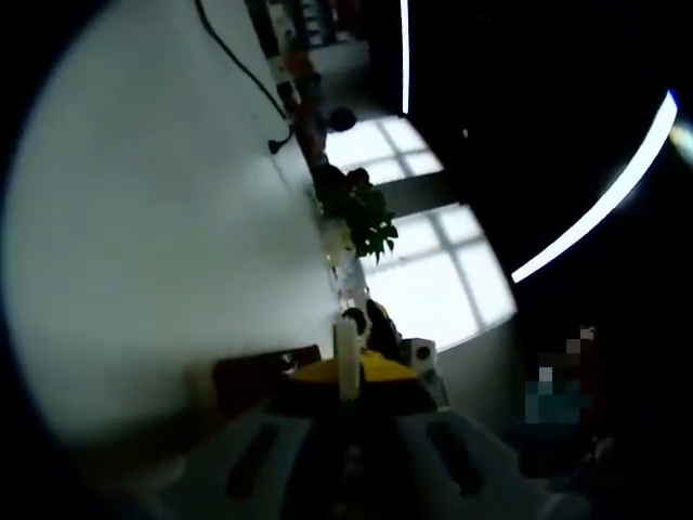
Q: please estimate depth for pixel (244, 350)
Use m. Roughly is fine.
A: 0.17 metres.
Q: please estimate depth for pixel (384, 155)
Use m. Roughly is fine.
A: 3.22 metres.
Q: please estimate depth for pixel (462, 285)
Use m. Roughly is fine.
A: 2.45 metres.
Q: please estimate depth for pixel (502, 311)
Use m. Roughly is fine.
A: 2.29 metres.
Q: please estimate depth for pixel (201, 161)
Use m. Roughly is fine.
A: 0.16 metres.
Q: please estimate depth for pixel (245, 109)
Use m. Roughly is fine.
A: 0.31 metres.
